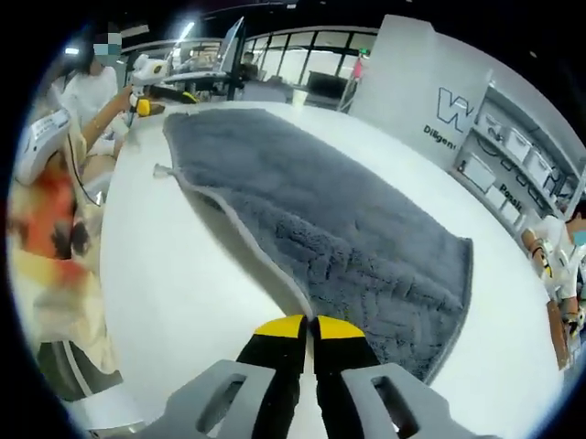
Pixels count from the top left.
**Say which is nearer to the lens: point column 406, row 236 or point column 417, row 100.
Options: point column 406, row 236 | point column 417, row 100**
point column 406, row 236

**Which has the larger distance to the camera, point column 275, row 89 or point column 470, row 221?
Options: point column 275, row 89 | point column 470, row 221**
point column 275, row 89

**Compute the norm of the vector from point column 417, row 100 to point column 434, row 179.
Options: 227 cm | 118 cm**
227 cm

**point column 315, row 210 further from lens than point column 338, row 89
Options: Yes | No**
No

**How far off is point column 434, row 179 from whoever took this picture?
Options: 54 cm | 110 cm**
54 cm

